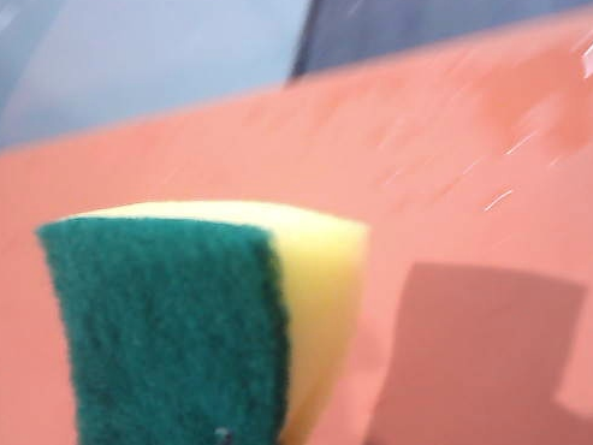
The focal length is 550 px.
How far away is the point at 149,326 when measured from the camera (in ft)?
0.324

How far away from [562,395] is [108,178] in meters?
0.354

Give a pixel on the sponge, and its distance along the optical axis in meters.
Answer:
(196,331), 0.092 meters

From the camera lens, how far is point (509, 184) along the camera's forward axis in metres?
0.260

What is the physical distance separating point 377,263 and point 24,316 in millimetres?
269

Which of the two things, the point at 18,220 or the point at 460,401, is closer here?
the point at 460,401

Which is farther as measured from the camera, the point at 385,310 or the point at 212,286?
the point at 385,310

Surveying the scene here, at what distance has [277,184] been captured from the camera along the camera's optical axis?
13.40 inches

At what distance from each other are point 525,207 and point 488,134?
5.0 centimetres

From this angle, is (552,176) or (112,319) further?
(552,176)

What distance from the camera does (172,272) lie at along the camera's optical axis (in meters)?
0.094

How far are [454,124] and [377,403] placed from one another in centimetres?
15.3

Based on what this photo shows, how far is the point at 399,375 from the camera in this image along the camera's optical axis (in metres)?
0.238

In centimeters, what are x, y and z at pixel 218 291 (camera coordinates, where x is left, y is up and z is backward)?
(1.3, -1.1, -8.8)

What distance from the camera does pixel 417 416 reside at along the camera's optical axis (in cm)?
22.6

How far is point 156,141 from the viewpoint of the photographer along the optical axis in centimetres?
43.1

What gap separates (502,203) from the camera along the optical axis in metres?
0.257

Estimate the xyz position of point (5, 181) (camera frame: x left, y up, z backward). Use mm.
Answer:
(274, 39, -523)
